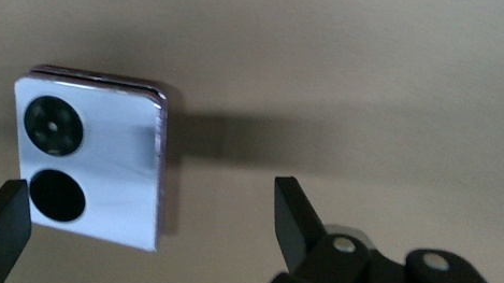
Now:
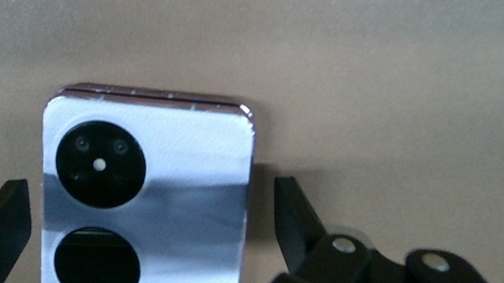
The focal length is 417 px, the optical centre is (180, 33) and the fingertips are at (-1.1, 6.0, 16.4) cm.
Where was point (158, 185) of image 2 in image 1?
[92, 143]
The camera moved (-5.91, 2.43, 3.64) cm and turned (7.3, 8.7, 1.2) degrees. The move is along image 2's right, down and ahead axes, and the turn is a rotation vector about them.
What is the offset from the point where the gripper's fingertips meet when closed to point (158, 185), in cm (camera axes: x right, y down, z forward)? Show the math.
Same point in image 1: (92, 143)
Lens distortion: small
With the camera's turn undone = (92, 143) rotated by (-7.3, -8.7, -1.2) degrees = (21, 212)
Disparity in x = 21 − 158 = -137 px
Pixels from centre = 21 − 180 = -159 px
Depth = (focal length × move right − pixels from centre × move ahead) / disparity = (417 × (-5.91) − (-159) × 3.64) / (-137) = (-2464.47 − (-578.76)) / (-137) = -1885.71 / (-137) = 13.8 cm
Right of the camera = (x − centre x) × depth / focal length = (158 − 180) × 13.8 / 417 = -0.7 cm
Down from the camera = (y − centre y) × depth / focal length = (185 − 33) × 13.8 / 417 = 5.0 cm
From the fingertips = (right, down, depth) − fingertips = (-0.7, 5.0, 13.8) − (-1.1, 6.0, 16.4) = (0.4, -1.0, -2.6) cm
Between the fingers? maybe
